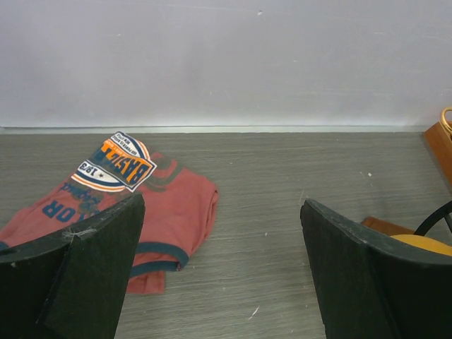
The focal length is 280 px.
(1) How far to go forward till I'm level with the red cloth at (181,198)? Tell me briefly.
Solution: 17.1 cm more.
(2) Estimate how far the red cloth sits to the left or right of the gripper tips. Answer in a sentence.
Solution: That's 7.2 cm to the left.
